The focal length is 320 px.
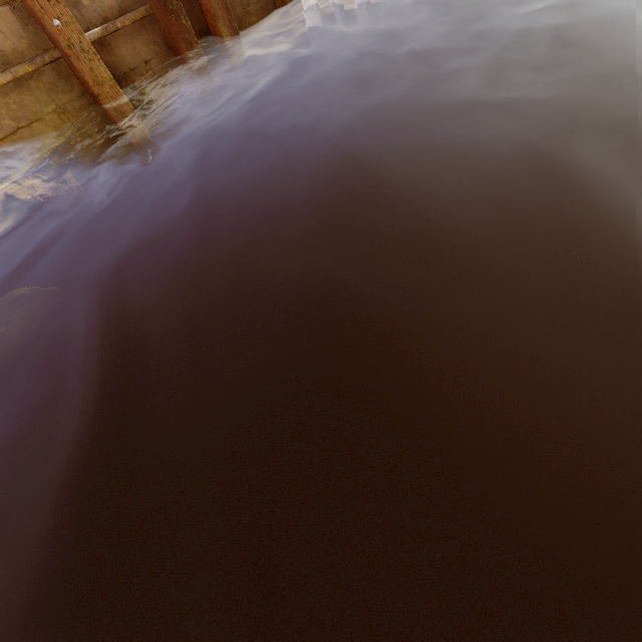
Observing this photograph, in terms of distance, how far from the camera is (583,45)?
4152mm

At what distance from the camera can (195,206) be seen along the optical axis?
4406 mm

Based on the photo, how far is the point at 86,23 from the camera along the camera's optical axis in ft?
16.6

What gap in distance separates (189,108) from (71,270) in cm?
436

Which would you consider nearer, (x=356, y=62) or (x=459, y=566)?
(x=459, y=566)

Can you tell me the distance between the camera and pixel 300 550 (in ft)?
5.48

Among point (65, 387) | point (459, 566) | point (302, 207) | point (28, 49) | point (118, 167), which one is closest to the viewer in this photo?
point (459, 566)

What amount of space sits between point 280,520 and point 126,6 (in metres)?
7.80

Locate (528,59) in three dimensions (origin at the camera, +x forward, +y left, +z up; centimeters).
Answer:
(434, -280, 353)

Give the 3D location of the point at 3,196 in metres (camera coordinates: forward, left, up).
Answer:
(4.89, 4.84, 1.90)

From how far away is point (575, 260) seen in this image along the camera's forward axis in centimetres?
227

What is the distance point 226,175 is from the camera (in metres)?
4.75

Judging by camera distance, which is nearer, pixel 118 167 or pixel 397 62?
pixel 397 62

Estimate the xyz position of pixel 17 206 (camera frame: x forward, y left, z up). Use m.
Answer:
(5.12, 4.84, 1.83)

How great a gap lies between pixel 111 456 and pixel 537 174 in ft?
13.9

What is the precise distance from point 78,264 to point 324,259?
3535 mm

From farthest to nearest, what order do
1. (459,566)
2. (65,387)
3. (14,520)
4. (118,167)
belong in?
(118,167), (65,387), (14,520), (459,566)

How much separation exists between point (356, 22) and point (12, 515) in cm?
998

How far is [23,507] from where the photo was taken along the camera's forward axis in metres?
2.11

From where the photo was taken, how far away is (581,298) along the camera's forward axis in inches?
82.0

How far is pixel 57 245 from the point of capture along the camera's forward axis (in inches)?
192

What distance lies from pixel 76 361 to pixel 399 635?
3.32m

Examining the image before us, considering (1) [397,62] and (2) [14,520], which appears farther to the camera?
(1) [397,62]
